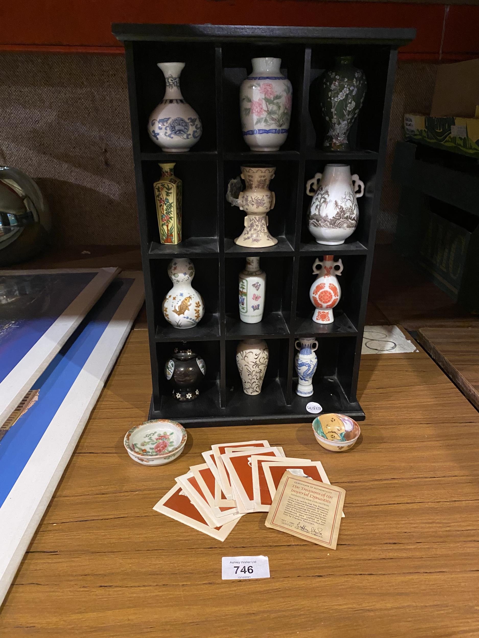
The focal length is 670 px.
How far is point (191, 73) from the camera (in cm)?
65.6
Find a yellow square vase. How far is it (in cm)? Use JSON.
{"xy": [168, 205], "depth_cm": 65.8}
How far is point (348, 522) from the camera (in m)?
0.600
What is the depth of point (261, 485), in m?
0.638
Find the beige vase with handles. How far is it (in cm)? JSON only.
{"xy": [333, 204], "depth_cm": 65.2}
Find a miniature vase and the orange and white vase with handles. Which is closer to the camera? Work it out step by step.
Miniature vase: pixel (341, 101), depth: about 62.7 cm
Orange and white vase with handles: pixel (326, 288), depth: about 70.2 cm
Compare the depths: 62.7 < 70.2
Closer to the camera: miniature vase
